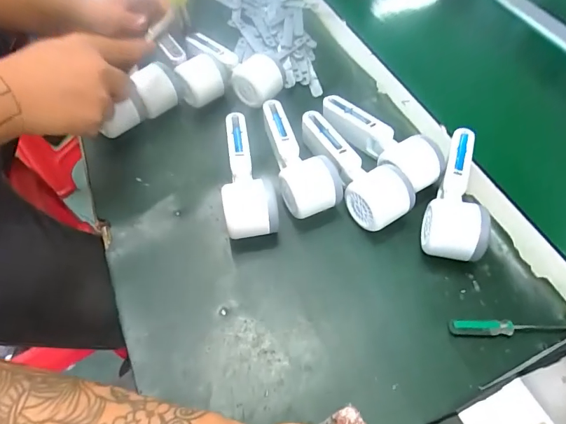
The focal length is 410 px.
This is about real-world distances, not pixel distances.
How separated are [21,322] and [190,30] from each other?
1.424ft

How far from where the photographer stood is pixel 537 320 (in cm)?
39.1

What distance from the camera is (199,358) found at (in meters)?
0.376

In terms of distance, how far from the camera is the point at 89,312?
52.9cm

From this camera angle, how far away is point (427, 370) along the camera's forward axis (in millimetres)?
370

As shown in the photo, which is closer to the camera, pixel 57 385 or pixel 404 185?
pixel 57 385

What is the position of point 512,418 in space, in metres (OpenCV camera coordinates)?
(0.155, 0.140, 0.275)

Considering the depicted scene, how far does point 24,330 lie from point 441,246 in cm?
50.9

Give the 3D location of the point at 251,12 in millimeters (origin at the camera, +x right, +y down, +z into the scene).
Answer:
(-55, -344, 701)

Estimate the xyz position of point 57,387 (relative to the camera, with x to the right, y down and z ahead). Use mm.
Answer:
(-164, 128, 296)

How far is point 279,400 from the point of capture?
0.353 meters

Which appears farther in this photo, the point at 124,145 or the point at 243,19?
the point at 243,19

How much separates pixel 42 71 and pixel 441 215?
0.397 m

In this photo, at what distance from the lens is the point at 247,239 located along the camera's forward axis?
17.09 inches

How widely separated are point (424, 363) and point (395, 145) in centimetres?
24.3

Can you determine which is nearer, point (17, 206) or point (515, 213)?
point (515, 213)

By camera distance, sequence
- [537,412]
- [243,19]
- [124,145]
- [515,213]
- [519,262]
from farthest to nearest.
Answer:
1. [243,19]
2. [124,145]
3. [515,213]
4. [519,262]
5. [537,412]

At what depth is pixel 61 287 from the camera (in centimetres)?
53.5

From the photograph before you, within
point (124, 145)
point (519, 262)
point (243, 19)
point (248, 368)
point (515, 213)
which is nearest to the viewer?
point (248, 368)

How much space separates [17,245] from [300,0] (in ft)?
1.903

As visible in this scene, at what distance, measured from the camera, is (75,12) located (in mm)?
589

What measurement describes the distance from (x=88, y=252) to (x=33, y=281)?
2.92 inches

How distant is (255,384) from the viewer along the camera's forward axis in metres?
0.361
